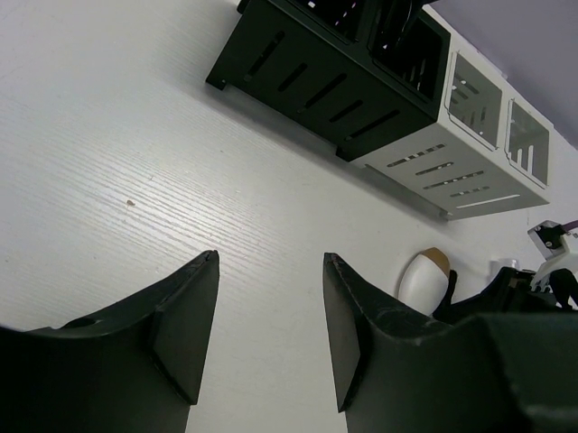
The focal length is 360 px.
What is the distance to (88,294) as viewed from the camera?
284mm

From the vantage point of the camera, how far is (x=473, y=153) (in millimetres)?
344

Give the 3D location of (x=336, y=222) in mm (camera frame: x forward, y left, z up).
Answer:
(408, -62, -3)

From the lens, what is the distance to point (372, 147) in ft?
1.26

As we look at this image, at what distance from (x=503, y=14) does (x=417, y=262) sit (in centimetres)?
43.5

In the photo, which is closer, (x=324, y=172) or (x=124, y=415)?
(x=124, y=415)

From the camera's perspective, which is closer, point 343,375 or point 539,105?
point 343,375

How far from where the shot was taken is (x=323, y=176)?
0.41m

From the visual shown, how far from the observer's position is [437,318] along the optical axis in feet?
1.46

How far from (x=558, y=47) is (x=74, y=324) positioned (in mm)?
767

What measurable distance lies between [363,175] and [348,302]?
36.5 cm

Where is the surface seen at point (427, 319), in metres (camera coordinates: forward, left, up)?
(0.078, -0.032, -0.022)

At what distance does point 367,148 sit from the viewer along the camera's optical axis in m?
0.39

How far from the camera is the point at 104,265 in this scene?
292 mm

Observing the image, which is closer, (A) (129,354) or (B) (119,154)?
(A) (129,354)

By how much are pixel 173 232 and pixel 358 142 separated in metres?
0.21

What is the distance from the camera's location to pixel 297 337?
0.36 metres

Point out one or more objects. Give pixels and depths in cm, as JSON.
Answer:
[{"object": "table", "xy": [107, 190], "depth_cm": 30.2}, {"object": "black box", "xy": [335, 77], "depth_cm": 29.9}]
